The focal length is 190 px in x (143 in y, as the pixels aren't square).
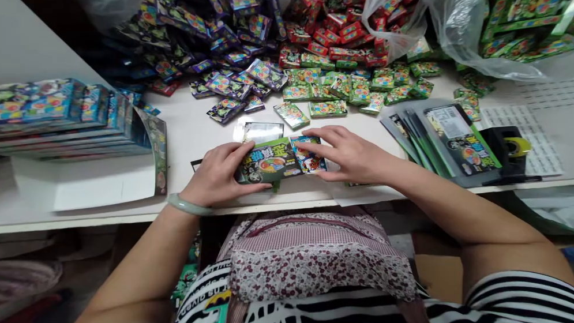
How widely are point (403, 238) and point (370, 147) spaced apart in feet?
3.77

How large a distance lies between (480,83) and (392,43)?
295mm

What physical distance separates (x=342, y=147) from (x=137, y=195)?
39.4 centimetres

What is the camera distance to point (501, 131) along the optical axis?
0.32m

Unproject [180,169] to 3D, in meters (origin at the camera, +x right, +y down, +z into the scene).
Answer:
(-0.211, 0.019, 0.395)

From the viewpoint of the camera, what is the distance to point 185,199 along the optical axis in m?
0.29

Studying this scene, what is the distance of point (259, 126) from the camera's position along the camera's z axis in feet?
1.31

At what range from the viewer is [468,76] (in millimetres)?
407

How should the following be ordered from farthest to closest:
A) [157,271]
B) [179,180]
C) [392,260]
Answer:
[179,180] > [157,271] > [392,260]

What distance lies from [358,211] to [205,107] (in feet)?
1.52

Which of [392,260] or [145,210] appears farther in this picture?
[145,210]

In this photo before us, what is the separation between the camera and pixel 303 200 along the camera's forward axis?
358 mm

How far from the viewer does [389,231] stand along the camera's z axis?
42.02 inches

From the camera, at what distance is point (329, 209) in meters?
0.43

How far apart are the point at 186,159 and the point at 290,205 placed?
244 millimetres

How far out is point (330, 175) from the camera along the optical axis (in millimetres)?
266

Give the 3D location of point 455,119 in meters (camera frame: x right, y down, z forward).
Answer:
(0.341, -0.111, 0.339)

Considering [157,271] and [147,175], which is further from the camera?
[147,175]

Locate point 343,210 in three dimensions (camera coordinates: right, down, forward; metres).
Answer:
(0.132, 0.148, 0.427)

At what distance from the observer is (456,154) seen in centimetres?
32.7

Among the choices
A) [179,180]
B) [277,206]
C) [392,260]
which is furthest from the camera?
[179,180]

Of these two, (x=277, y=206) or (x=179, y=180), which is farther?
(x=179, y=180)

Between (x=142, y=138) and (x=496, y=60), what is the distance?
65.1 cm
